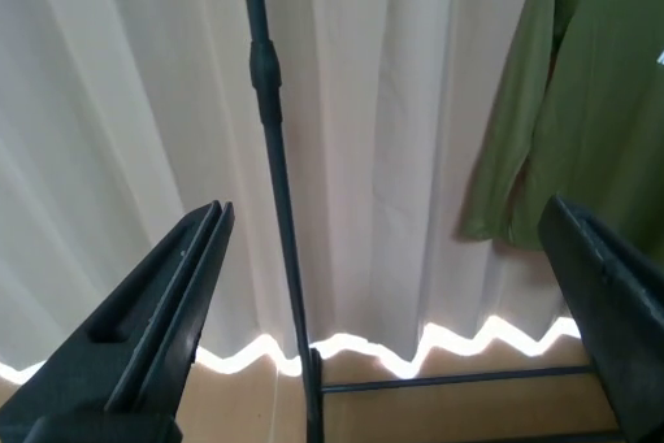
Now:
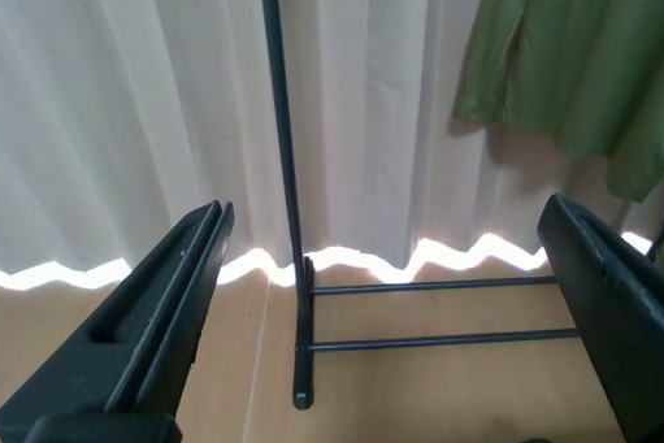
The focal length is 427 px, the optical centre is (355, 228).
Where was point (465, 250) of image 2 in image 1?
[472, 336]
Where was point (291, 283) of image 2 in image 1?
[299, 375]
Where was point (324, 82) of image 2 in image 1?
[329, 197]
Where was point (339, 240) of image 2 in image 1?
[346, 327]
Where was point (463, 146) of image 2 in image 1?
[469, 250]
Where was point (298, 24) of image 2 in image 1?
[303, 153]
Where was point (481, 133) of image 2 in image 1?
[487, 242]
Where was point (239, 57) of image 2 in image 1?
[245, 186]
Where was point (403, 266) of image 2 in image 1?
[411, 358]
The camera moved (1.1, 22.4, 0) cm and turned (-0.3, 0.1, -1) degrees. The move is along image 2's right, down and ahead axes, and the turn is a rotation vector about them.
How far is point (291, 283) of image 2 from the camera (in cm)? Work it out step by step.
Match in image 1: (299, 375)
Lens distortion: small
Without the rotation = (299, 375) rotated by (0.3, -0.1, 1) degrees = (296, 372)
Shift in y = 372 - 283 = 89 px
Pixels from centre = 372 - 228 = 144 px
Depth = (focal length * move down - pixels from centre * move ahead) / shift = (427 * 22.4 - 144 * 0) / 89 = (9564.8 - 0) / 89 = 9564.8 / 89 = 107.5 cm
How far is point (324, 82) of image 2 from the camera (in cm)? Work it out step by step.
Match in image 1: (329, 197)
Lens distortion: small
Without the rotation = (329, 197) rotated by (0.3, -0.1, 1) degrees = (329, 194)
Shift in y = 194 - 82 = 112 px
Pixels from centre = 194 - 228 = -34 px
Depth = (focal length * move down - pixels from centre * move ahead) / shift = (427 * 22.4 - (-34) * 0) / 112 = (9564.8 - 0) / 112 = 9564.8 / 112 = 85.4 cm
